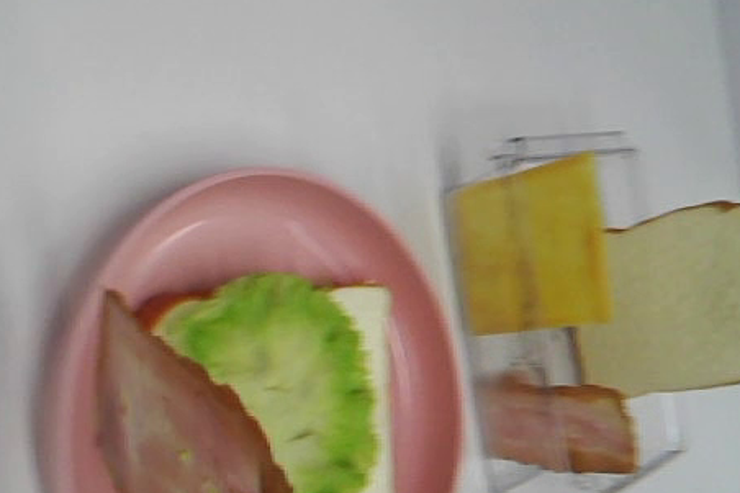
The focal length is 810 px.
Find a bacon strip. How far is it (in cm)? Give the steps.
Location: (559, 428)
Edges: (552, 470), (562, 387)
Apparent span = √((562 − 552)² + (470 − 387)²) = 84 px
Real span ≈ 4.3 cm
Depth = focal length × real span ÷ apparent span = 810 × 4.3 ÷ 84 = 41.5 cm
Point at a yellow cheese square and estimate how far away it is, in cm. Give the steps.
Location: (531, 226)
Edges: (523, 173), (541, 326)
Apparent span = √((541 − 523)² + (326 − 173)²) = 154 px
Real span ≈ 7.6 cm
Depth = focal length × real span ÷ apparent span = 810 × 7.6 ÷ 154 = 40.0 cm
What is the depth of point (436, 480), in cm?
38.7
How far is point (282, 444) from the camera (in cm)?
33.1
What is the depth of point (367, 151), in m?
0.415
